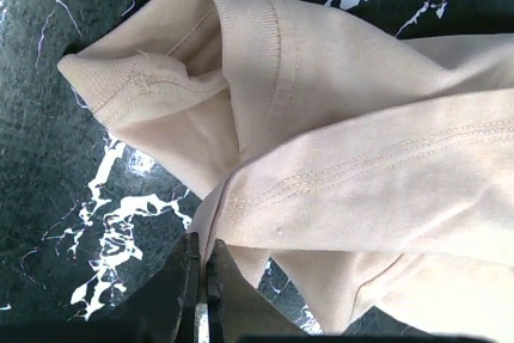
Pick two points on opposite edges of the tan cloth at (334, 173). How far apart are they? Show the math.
Physical size: about 13.1 cm
Edge pixels: (314, 314), (357, 19)
Size in pixels = sqrt((357 - 314)^2 + (314 - 19)^2) = 298 px
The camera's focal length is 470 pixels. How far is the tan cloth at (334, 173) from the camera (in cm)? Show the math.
Distance = focal length * physical size / size in pixels = 470 * 13.1 / 298 = 20.7 cm
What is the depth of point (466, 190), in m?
0.195
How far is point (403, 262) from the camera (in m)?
0.231
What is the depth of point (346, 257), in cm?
21.3
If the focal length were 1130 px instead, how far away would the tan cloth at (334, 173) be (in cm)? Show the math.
Distance = focal length * physical size / size in pixels = 1130 * 13.1 / 298 = 49.7 cm
